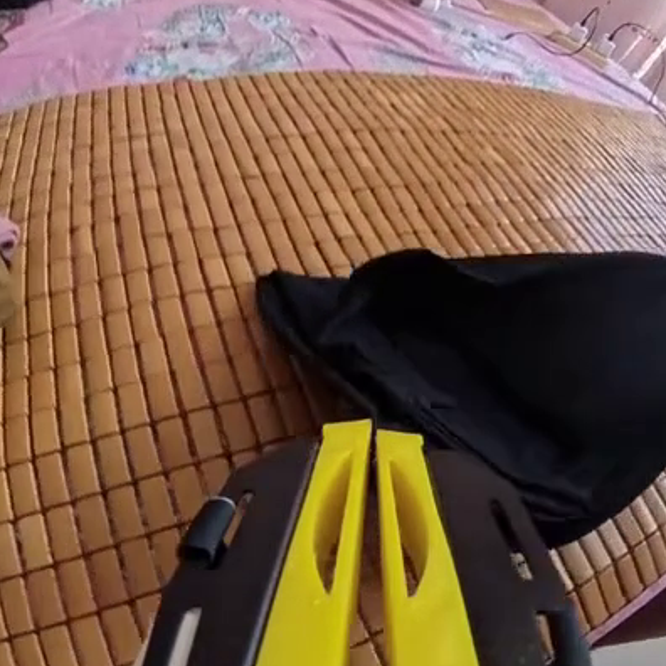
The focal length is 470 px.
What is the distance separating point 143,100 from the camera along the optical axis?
56.8 cm

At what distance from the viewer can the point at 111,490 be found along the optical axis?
285 mm

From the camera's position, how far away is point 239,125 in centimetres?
55.5

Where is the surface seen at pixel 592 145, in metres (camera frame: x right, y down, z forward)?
(0.434, -0.343, 0.722)

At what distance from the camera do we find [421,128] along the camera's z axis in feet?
2.019

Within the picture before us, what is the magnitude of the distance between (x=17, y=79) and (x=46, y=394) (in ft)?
1.914

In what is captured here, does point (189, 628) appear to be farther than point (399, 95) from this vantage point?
No

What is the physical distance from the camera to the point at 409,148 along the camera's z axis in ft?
1.893

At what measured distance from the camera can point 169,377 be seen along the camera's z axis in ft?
1.107

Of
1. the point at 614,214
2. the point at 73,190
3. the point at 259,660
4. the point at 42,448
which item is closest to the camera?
the point at 259,660

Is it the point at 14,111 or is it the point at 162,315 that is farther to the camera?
the point at 14,111

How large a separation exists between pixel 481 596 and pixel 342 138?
570 millimetres

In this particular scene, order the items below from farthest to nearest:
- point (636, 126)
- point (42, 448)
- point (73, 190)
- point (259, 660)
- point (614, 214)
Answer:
point (636, 126) → point (614, 214) → point (73, 190) → point (42, 448) → point (259, 660)

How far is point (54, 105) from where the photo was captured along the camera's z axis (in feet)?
1.790

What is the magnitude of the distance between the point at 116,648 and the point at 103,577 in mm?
45

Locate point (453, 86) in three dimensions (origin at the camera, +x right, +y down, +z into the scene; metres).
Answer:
(0.187, -0.416, 0.729)

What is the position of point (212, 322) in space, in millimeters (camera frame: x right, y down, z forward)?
(-95, -10, 374)

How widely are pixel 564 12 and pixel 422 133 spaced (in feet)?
5.117

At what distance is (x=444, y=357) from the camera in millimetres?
344

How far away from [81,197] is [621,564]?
59.3 centimetres

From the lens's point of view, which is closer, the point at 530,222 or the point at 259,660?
the point at 259,660

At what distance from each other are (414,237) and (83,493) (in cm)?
37.2

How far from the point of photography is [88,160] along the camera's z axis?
0.477m
